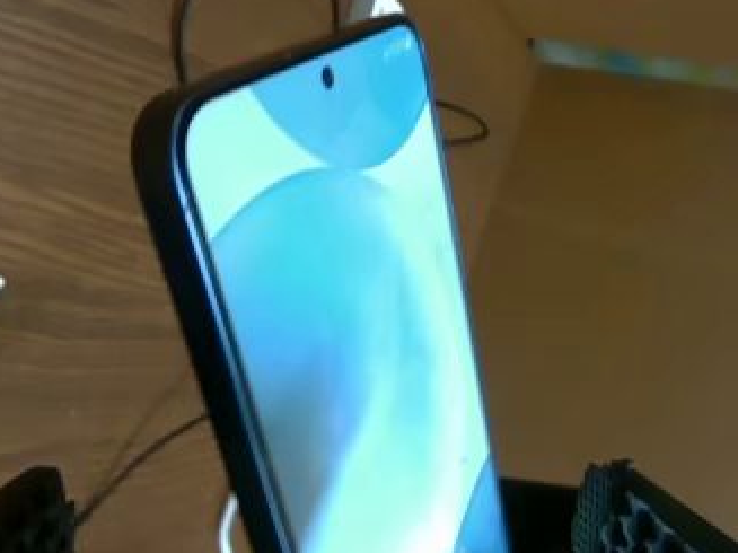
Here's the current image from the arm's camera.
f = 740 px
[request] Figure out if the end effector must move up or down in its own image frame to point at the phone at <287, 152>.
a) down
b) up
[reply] b
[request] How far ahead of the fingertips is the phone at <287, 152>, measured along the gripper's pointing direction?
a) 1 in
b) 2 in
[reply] a
